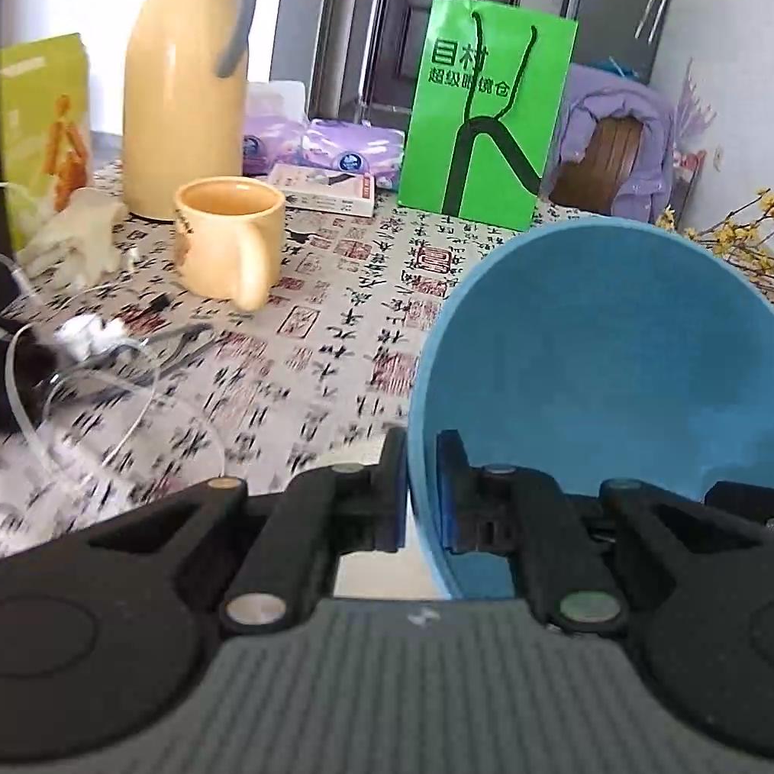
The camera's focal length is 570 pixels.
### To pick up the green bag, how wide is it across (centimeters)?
It measures about 16.5 cm.

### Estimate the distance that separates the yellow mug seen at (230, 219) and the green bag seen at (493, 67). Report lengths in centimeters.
That's roughly 36.3 cm.

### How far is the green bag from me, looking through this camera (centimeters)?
Roughly 60.6 cm.

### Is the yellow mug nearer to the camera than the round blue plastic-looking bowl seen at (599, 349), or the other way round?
the round blue plastic-looking bowl

